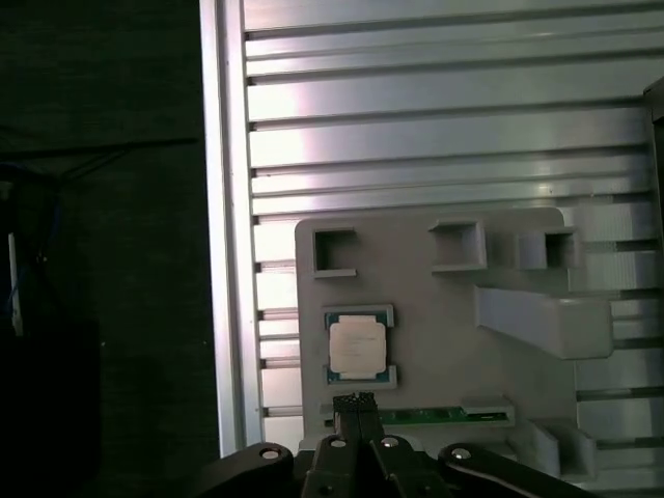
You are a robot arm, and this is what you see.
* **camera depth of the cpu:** 12 inches.
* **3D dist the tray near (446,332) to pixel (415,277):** 2 inches.
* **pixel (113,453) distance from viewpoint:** 46 inches.
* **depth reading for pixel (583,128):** 13 inches.
